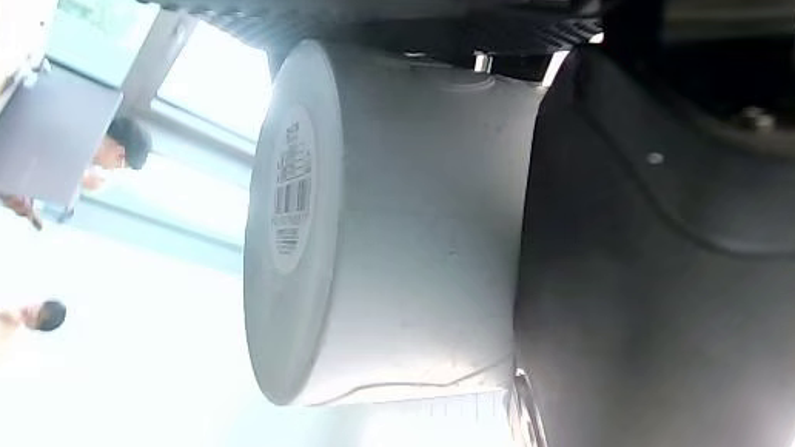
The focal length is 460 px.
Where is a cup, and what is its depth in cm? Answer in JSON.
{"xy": [385, 221], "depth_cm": 6.7}
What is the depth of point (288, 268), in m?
0.079
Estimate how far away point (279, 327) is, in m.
0.081
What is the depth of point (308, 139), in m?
0.077
